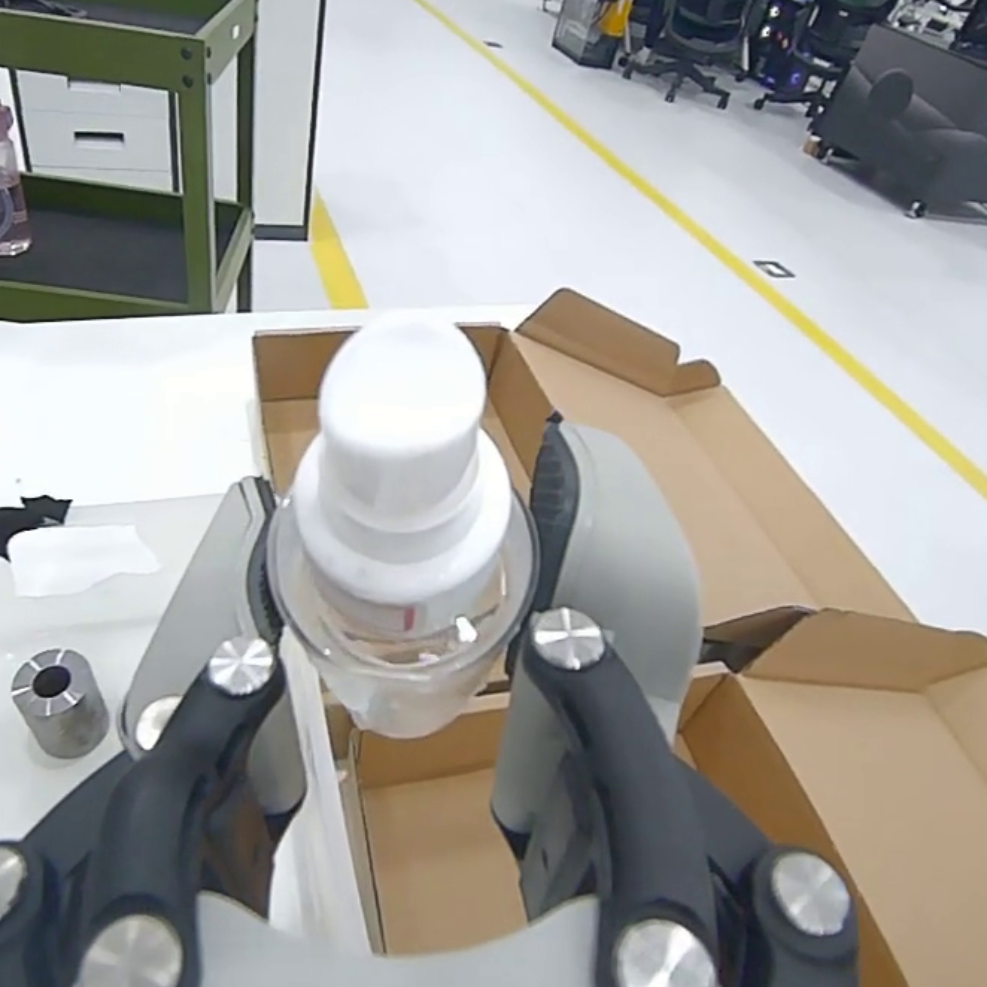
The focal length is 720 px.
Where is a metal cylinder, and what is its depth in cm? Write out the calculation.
Location: (54, 689)
Opposite edges: (34, 655), (90, 750)
Span in pixels = √((90 - 34)² + (750 - 655)²) = 110 px
Real span ≈ 6.0 cm
Distance from the camera = focal length · real span / span in pixels = 720 · 6.0 / 110 = 39.3 cm
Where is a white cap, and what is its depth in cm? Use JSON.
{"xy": [404, 497], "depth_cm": 8.1}
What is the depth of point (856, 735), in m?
0.40
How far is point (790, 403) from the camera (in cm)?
181.3
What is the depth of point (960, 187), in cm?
303.4
